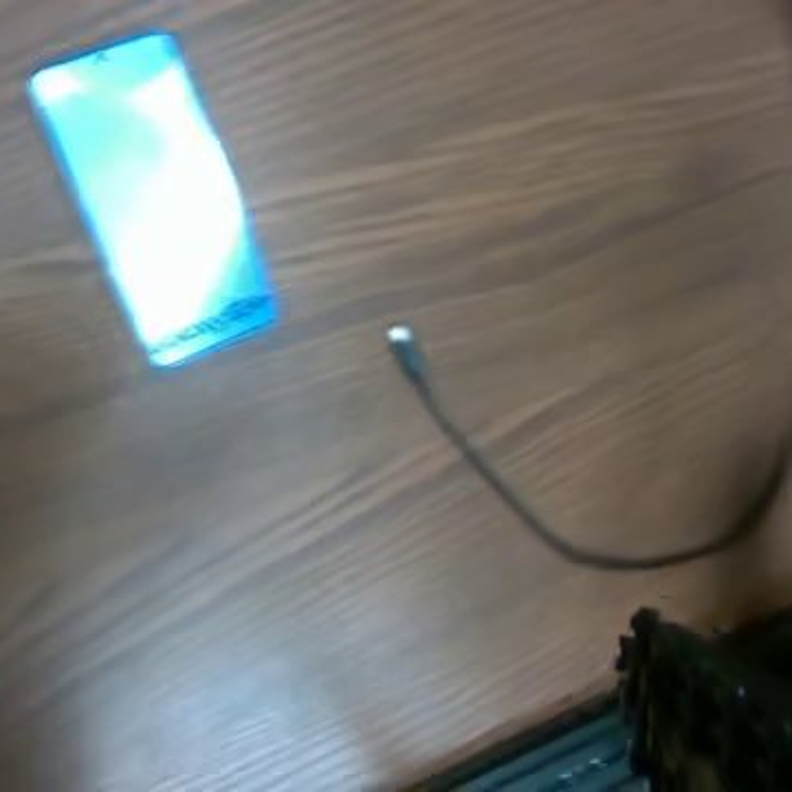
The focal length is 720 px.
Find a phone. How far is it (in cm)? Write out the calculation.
Position in the image: (122, 113)
Edge pixels: (94, 50), (224, 344)
Apparent size = sqrt((224 - 94)^2 + (344 - 50)^2) = 321 px
Actual size ≈ 15.6 cm
Distance = focal length * actual size / apparent size = 720 * 15.6 / 321 = 35.0 cm
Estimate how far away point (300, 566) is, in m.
0.41
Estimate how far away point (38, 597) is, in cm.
37.7
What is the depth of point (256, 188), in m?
0.38
